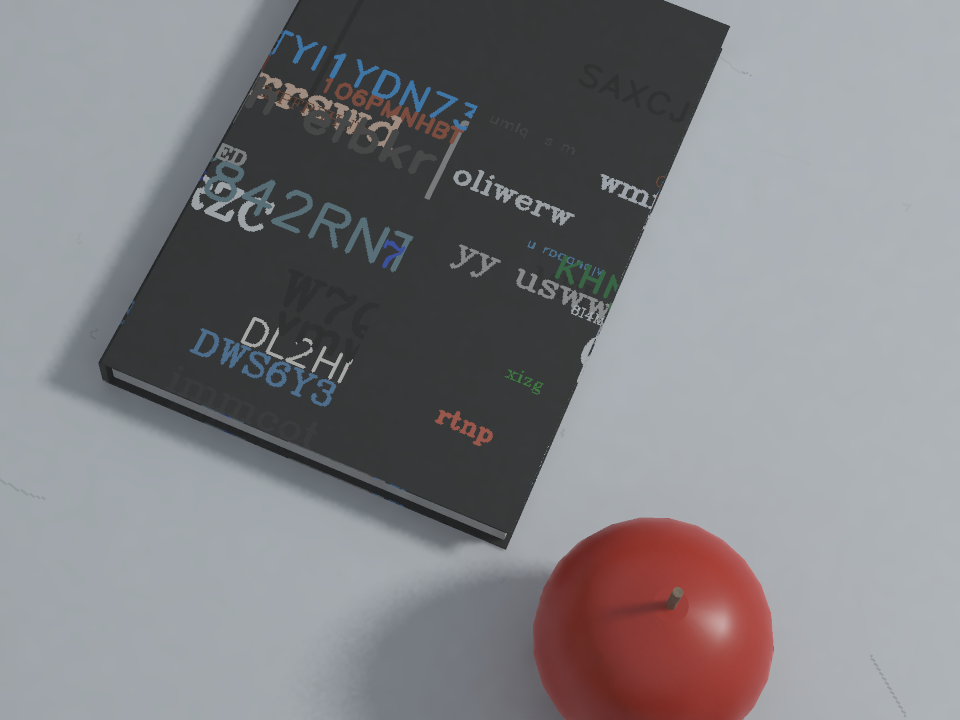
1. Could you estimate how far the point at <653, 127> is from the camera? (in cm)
56.9 cm
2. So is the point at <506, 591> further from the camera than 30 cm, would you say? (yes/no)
yes
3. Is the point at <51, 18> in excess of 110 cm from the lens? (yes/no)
no
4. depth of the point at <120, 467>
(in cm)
52.8 cm
